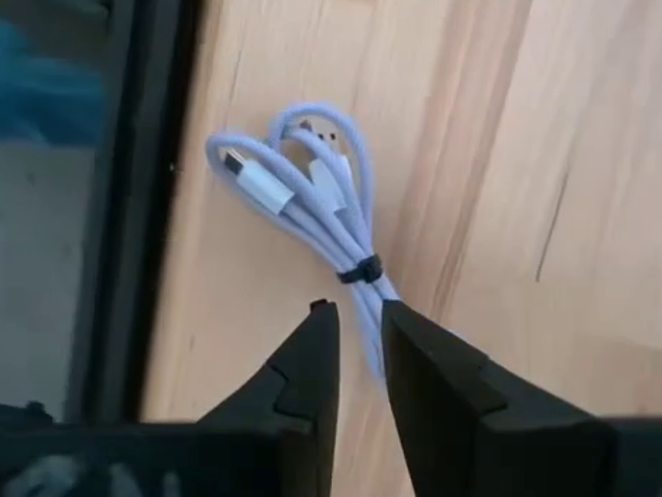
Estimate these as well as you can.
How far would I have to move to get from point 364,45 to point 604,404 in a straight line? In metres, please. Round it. 0.15 metres
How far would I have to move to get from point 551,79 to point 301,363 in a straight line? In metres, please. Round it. 0.13 metres
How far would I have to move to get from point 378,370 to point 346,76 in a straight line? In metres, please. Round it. 0.10 metres
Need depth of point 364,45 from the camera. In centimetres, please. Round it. 14 centimetres
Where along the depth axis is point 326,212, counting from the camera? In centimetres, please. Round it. 14 centimetres
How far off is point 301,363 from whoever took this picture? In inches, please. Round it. 3 inches
